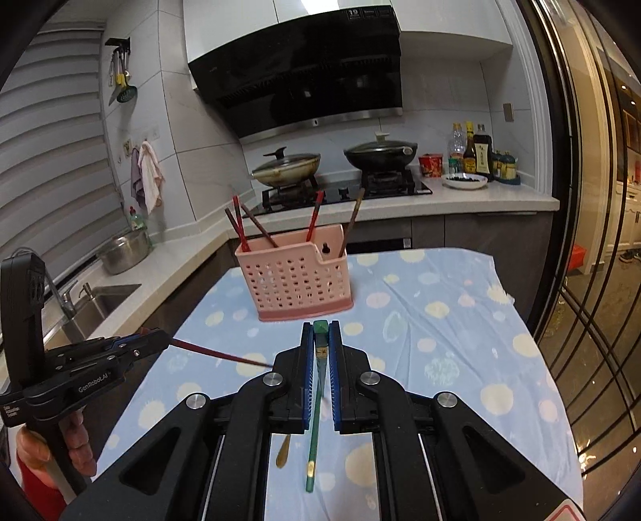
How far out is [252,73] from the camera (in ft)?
2.54

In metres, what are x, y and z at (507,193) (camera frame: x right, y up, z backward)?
(0.706, 0.289, -0.719)

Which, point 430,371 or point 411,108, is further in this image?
point 411,108

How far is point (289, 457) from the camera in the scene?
0.23m

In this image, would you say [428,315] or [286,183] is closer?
[428,315]

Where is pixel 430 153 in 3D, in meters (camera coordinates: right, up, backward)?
(0.578, 0.621, -1.134)

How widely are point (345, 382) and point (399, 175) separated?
3.446ft

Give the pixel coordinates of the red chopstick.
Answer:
(218, 354)

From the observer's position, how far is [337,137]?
1185mm

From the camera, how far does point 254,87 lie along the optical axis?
2.847 feet

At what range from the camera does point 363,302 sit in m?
0.46

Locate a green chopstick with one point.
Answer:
(320,360)

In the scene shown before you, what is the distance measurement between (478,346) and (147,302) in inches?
28.02

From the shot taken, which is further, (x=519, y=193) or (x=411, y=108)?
(x=411, y=108)

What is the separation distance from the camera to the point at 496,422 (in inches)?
7.92

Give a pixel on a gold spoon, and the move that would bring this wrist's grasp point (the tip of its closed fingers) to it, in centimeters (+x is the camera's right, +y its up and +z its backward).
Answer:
[282, 455], offset (-4.8, -18.2, -10.2)

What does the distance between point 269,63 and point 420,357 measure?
111.2cm

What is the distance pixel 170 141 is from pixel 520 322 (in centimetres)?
119.2

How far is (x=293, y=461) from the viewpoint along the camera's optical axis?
0.22 m

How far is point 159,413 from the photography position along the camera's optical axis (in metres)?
0.29
